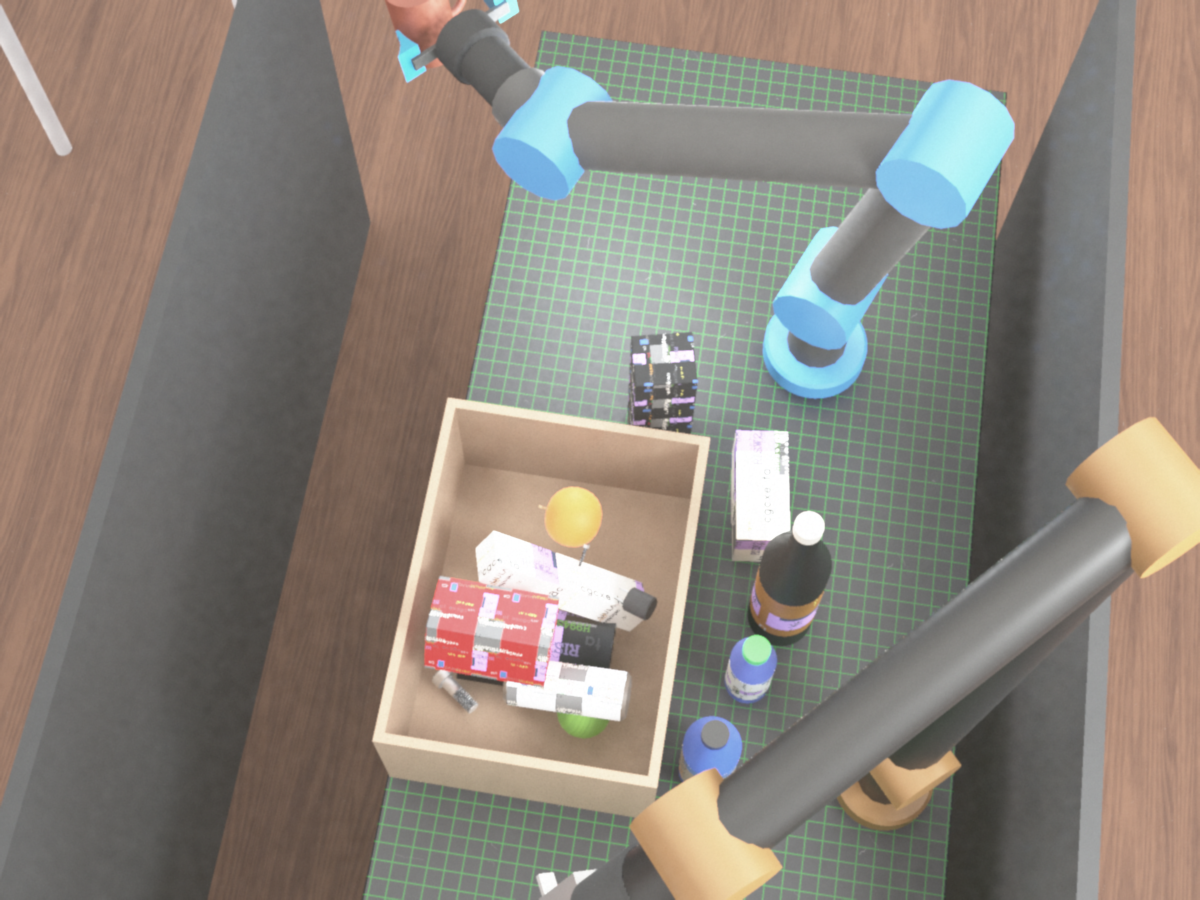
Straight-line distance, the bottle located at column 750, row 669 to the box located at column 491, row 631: 0.30 metres.
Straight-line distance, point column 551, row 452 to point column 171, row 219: 1.21 metres.
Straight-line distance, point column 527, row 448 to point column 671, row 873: 0.80 metres.
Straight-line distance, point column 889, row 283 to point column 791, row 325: 0.25 metres.
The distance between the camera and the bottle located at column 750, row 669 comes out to 1.89 metres.
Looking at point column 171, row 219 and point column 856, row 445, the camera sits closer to point column 856, row 445.
